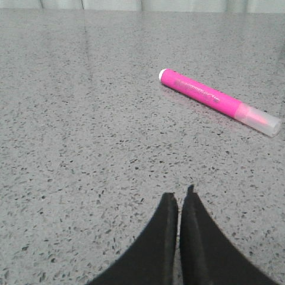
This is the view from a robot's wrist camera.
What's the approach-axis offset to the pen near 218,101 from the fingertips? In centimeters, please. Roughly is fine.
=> 15 centimeters
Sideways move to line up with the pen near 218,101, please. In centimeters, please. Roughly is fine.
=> right 4 centimeters
